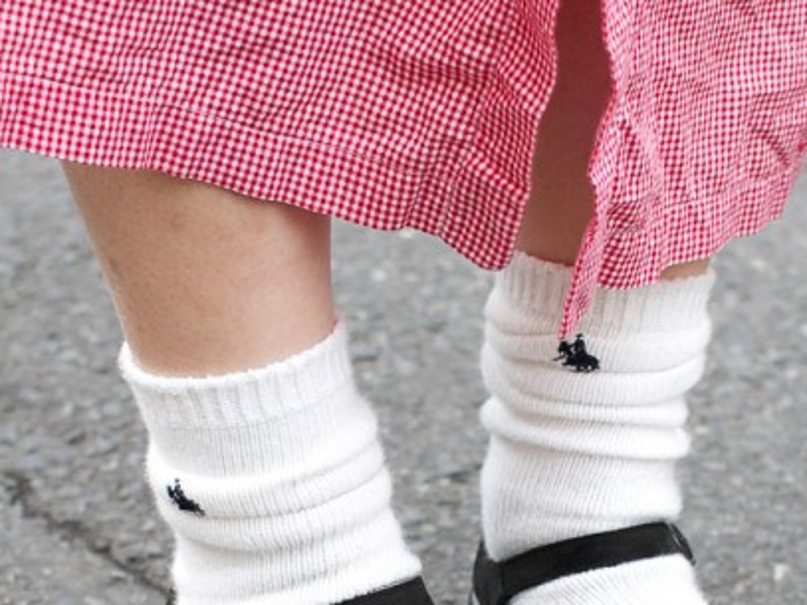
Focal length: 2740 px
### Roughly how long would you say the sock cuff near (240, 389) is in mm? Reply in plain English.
Measured along its longest side, the sock cuff near (240, 389) is about 70 mm.

